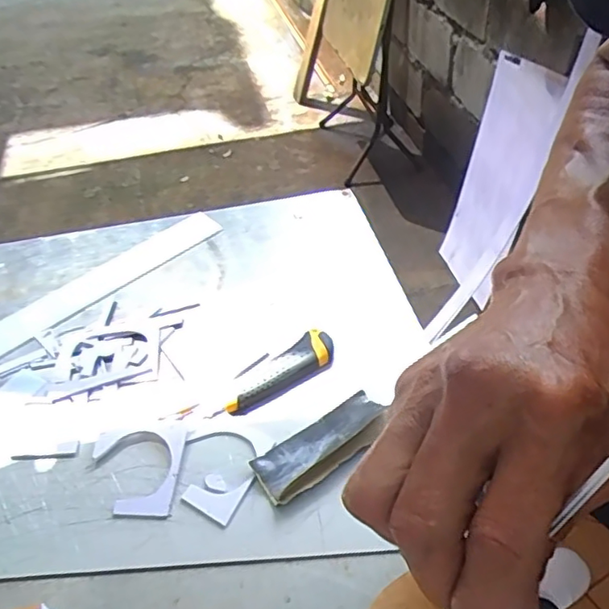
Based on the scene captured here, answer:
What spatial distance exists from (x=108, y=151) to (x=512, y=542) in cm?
253.0

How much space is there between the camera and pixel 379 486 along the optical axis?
0.608 ft

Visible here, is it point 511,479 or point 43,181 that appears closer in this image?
point 511,479

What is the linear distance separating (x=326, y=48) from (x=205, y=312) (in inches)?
91.35

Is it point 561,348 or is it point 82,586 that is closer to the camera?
point 561,348

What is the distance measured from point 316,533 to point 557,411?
361 mm

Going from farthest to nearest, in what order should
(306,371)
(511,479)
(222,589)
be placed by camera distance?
(306,371) → (222,589) → (511,479)

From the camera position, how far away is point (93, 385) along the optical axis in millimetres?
602

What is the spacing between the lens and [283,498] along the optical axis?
0.496m

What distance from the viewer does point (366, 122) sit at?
242.8 cm

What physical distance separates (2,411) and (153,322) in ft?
0.582

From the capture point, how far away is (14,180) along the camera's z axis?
2345mm

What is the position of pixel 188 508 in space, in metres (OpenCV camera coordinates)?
(-0.100, 0.178, 0.501)

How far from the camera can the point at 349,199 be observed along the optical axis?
0.849m

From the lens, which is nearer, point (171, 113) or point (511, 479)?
point (511, 479)

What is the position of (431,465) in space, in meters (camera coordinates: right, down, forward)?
(0.039, 0.050, 0.178)

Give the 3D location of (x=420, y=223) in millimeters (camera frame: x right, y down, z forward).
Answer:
(406, -283, 2013)

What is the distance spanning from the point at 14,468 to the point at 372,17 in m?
1.769

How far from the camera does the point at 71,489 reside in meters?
0.521

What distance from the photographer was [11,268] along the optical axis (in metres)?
0.747

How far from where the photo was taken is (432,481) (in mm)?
176

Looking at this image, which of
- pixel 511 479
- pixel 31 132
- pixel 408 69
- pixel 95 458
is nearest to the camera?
pixel 511 479

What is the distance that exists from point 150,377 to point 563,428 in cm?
50.9
